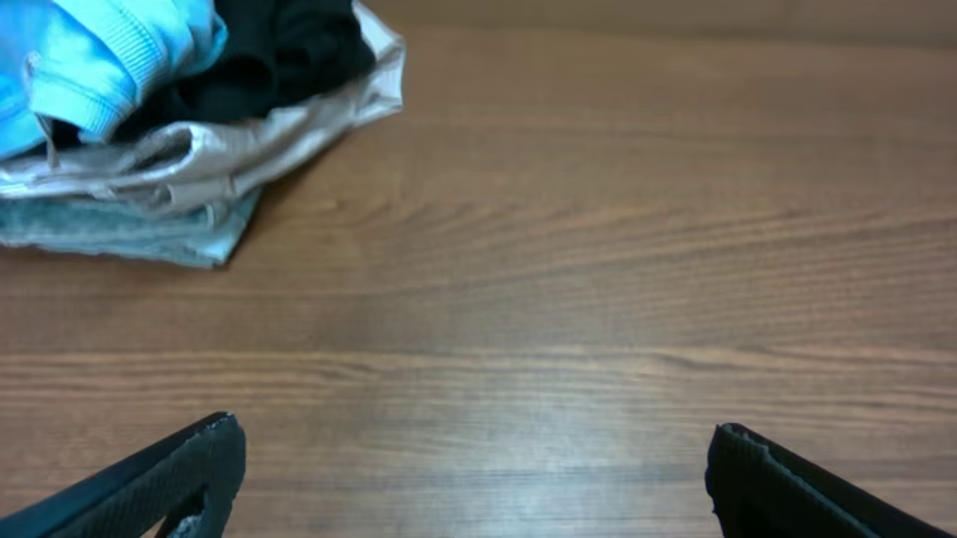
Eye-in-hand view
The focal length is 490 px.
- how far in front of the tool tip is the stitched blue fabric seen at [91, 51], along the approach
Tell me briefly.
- 5.8 in in the pointing direction.
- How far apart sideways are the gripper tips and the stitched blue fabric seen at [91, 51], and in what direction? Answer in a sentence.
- It comes to 6.3 in left.
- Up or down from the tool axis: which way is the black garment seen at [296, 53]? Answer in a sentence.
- The gripper should go up.
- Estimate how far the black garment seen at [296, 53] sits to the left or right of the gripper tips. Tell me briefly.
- Maybe 4.4 in left.
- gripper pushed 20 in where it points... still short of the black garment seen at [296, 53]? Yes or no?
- no
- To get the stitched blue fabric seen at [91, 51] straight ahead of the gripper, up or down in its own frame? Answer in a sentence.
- You'd move up.
